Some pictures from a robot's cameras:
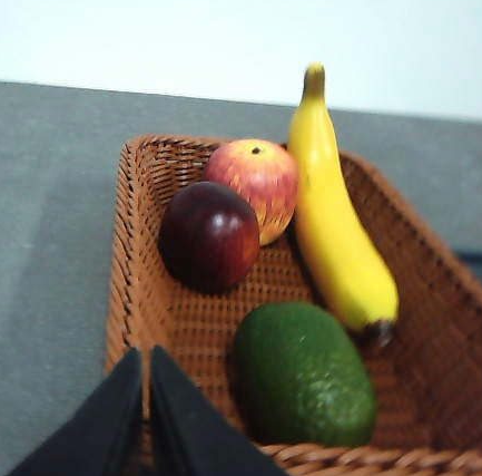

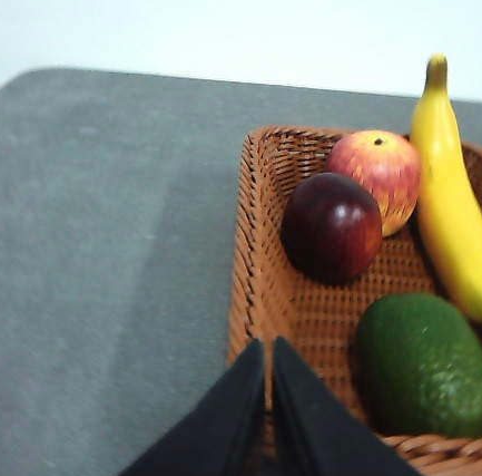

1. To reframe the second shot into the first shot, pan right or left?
right
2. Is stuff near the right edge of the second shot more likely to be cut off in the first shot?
no
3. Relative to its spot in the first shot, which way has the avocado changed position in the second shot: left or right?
right
